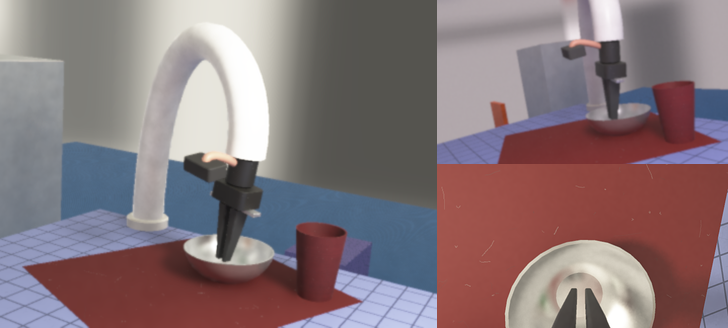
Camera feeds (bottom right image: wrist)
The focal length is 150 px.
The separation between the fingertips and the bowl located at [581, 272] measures 35 millimetres.
